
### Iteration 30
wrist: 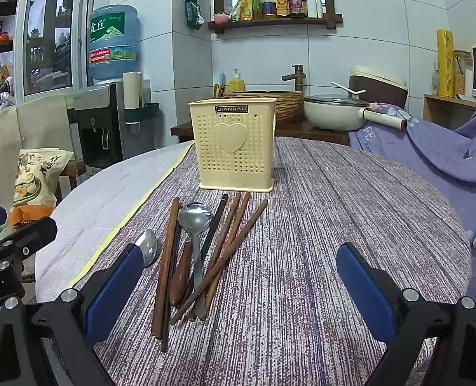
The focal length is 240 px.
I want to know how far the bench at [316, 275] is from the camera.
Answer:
About 22.7cm.
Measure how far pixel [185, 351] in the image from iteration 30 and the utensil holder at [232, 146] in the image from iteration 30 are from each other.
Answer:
That's roughly 30.8cm.
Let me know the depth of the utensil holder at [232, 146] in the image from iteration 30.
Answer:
It's 38.5cm away.

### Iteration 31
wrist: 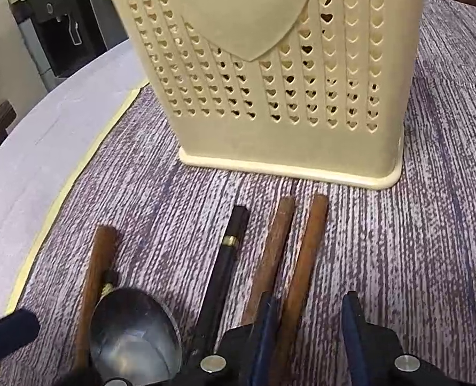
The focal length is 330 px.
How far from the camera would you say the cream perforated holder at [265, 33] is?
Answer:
It's about 11.6cm away.
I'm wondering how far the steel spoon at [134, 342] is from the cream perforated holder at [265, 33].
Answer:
That's roughly 12.9cm.
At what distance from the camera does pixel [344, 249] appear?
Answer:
13.8cm from the camera.
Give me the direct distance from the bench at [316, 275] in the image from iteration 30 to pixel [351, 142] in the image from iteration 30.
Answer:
Straight line: 72.6cm.

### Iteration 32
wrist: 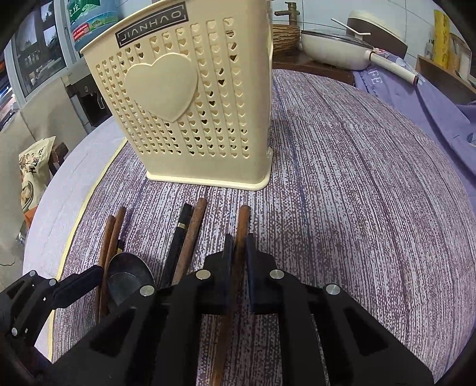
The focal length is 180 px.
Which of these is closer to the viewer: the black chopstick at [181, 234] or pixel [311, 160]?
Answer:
Going with the black chopstick at [181, 234].
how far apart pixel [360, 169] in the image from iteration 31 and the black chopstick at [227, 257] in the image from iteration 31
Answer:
My estimate is 7.7cm.

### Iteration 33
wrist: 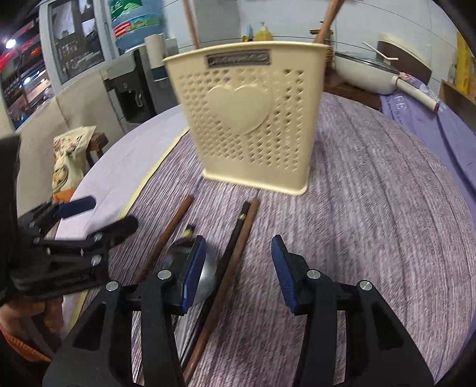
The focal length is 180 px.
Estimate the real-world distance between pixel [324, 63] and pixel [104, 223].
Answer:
29.8cm or so.
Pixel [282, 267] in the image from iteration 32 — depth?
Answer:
The camera is 11.4cm from pixel [282, 267] in the image from iteration 32.
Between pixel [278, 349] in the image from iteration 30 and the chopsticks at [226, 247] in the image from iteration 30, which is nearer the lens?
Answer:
Going with pixel [278, 349] in the image from iteration 30.

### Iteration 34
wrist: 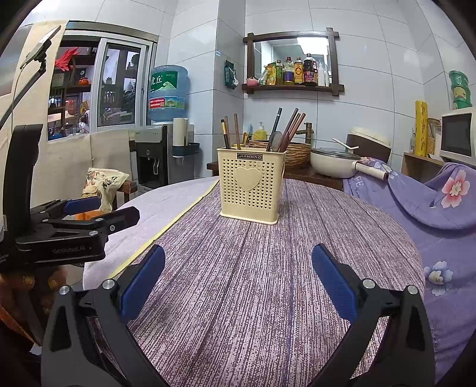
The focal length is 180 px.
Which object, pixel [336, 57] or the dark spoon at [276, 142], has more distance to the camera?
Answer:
Pixel [336, 57] is further.
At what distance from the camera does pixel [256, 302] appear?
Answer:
Around 19.4cm.
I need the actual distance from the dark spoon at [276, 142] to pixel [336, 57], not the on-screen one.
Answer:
115.5cm or so.
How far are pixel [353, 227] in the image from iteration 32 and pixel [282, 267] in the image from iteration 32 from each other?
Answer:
Close to 6.8cm.
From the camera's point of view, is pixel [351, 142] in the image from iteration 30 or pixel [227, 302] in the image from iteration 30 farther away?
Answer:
That would be pixel [351, 142] in the image from iteration 30.
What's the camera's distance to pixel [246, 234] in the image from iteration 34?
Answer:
It's about 35.2cm away.
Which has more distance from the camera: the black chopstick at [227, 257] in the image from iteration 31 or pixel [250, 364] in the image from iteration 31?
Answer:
The black chopstick at [227, 257] in the image from iteration 31 is deeper.
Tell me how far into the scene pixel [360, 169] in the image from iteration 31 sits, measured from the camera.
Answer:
The camera is 15.4cm from pixel [360, 169] in the image from iteration 31.
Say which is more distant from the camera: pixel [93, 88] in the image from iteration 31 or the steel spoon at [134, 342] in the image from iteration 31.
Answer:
Pixel [93, 88] in the image from iteration 31 is further away.
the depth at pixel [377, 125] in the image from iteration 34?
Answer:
I'd say 92.4cm.
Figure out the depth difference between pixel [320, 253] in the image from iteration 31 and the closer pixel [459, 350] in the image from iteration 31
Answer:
Pixel [320, 253] in the image from iteration 31 is farther by 4.7cm.
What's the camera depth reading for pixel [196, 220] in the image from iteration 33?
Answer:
Looks like 19.2cm.
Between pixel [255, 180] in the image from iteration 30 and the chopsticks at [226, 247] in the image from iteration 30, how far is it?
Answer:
I'd say 16.4cm.
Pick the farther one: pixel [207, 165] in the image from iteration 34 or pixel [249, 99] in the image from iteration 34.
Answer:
I'd go with pixel [249, 99] in the image from iteration 34.
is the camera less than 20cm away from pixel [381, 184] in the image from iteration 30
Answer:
No.
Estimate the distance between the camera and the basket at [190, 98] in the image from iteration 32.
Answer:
Around 10.1cm.
